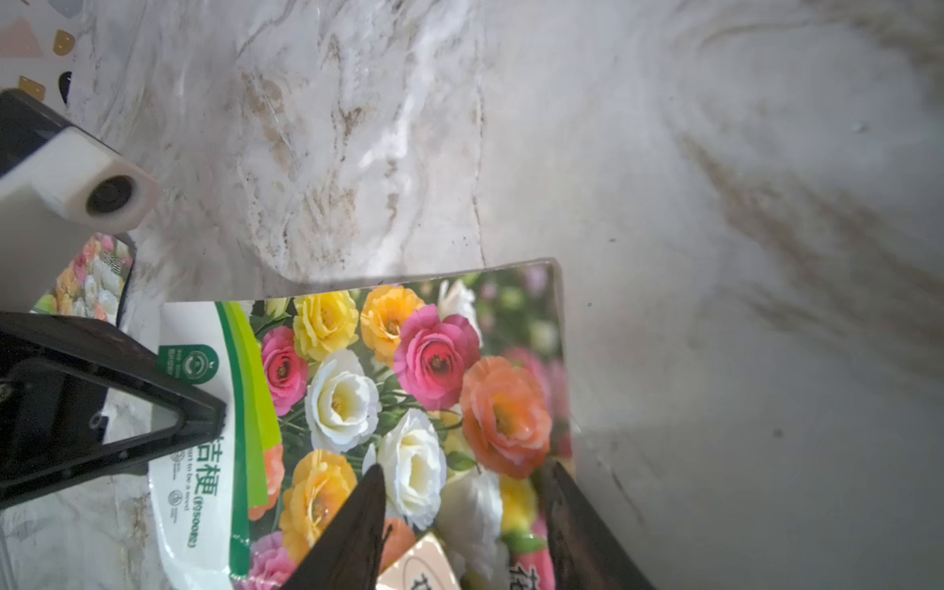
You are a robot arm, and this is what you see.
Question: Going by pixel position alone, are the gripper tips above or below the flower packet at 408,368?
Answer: Below.

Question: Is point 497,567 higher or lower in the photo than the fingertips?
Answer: Lower.

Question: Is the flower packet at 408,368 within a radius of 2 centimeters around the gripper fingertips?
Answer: No.

